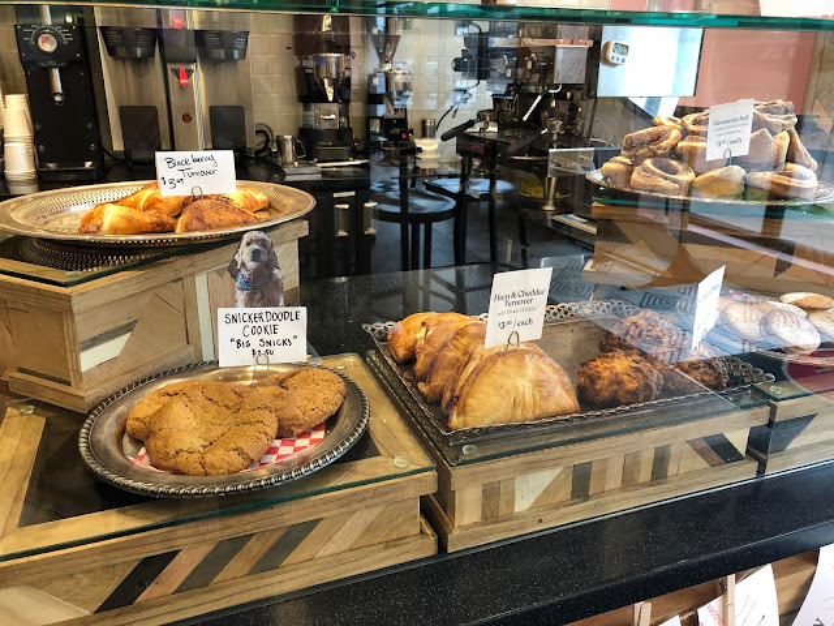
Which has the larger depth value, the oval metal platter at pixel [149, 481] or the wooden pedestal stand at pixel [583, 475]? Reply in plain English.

Between the oval metal platter at pixel [149, 481] and the wooden pedestal stand at pixel [583, 475], the object deeper in the scene is the wooden pedestal stand.

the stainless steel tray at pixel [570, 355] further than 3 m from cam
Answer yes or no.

no

